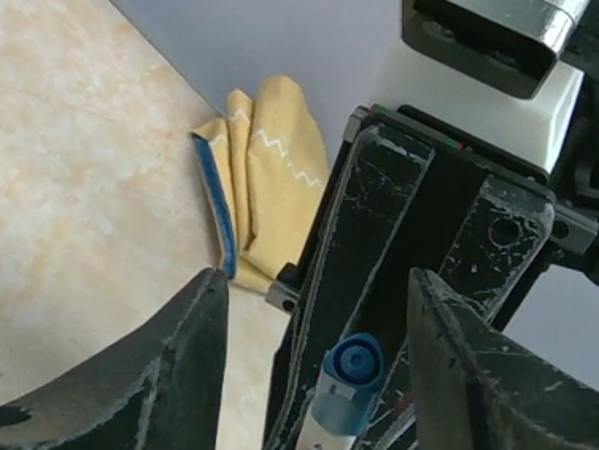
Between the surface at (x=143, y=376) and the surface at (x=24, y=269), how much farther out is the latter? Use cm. 32.0 centimeters
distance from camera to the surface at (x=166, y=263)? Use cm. 49.0 centimeters
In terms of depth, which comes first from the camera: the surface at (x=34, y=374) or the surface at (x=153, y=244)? The surface at (x=34, y=374)
